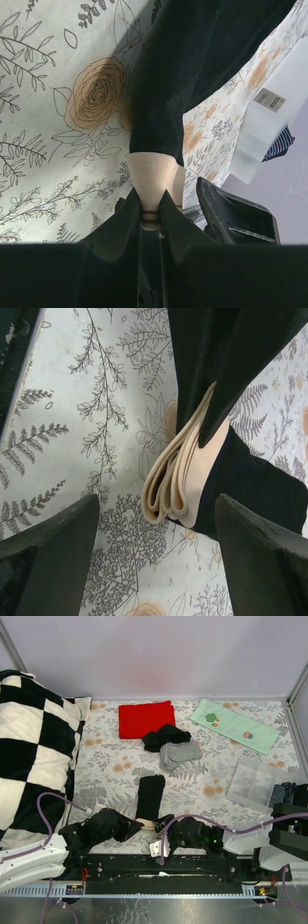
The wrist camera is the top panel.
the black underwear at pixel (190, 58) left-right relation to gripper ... right
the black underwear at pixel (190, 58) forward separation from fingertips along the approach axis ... 4.8 centimetres
